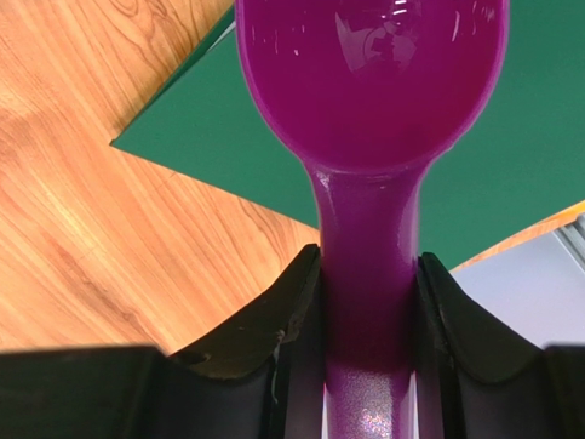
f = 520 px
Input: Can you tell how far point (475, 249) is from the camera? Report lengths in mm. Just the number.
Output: 440
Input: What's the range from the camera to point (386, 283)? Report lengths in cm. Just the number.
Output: 11.6
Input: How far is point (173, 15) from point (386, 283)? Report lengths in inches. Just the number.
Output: 7.6
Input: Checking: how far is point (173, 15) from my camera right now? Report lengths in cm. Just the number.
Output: 25.3
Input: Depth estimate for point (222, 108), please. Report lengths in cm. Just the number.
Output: 27.6
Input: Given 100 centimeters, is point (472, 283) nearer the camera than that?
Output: yes
